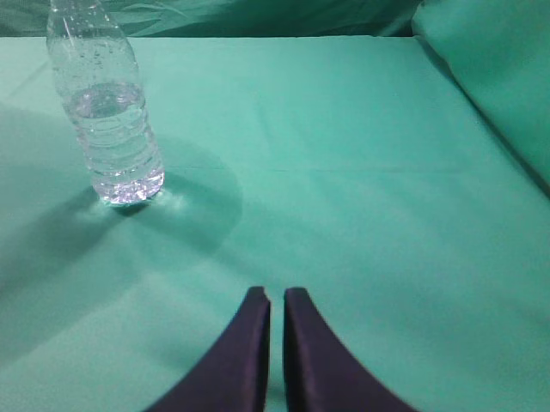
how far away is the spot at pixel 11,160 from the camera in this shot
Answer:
around 40.8 cm
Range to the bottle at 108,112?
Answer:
around 28.4 cm
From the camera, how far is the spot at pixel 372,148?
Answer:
around 40.8 cm
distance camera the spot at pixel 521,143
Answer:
around 37.5 cm
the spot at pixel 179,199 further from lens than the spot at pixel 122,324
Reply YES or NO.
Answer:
YES
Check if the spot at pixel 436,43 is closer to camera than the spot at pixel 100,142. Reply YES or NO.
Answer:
NO
